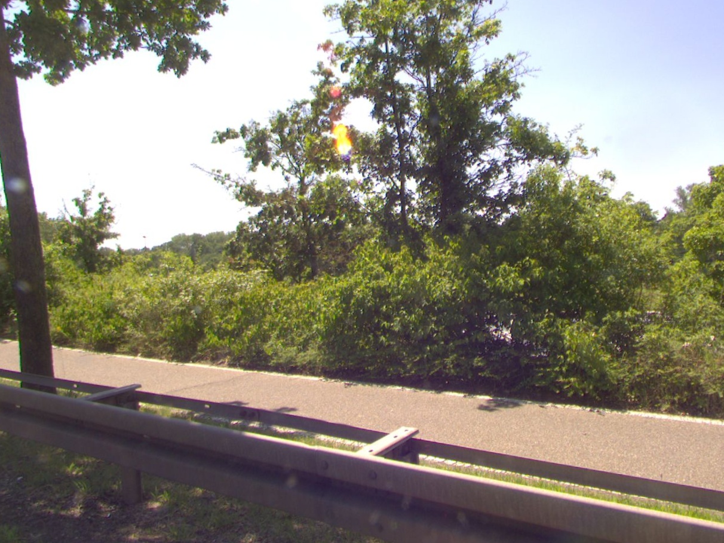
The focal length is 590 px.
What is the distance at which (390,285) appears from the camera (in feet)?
23.2

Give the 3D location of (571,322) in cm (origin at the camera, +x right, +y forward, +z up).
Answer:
(233, 646, -54)

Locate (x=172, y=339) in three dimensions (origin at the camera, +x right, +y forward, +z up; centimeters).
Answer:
(-303, 949, -104)

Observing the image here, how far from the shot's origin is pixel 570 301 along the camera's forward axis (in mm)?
6373

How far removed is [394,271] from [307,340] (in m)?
1.50

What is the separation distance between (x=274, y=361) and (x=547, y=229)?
388 centimetres

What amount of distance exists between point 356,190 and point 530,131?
3.61m

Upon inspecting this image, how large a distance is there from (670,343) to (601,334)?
2.07 feet

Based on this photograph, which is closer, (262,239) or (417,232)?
(417,232)

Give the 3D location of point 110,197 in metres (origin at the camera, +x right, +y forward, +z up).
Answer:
(-8.95, 21.19, 2.55)

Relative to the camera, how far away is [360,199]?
10146 millimetres

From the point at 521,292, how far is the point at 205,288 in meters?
5.75

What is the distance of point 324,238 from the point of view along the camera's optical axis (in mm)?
16584

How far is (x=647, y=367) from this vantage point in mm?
5335

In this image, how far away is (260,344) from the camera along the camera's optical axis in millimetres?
8025

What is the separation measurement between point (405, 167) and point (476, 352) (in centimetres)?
303

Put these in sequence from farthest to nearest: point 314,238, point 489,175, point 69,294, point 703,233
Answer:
point 314,238
point 69,294
point 489,175
point 703,233

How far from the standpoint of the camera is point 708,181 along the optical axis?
27.4 ft

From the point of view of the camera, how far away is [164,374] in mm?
7923

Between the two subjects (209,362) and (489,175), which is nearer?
(209,362)

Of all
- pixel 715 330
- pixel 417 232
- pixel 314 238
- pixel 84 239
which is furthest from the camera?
pixel 84 239

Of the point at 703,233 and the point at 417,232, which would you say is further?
the point at 417,232

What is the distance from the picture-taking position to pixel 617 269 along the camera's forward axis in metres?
6.44
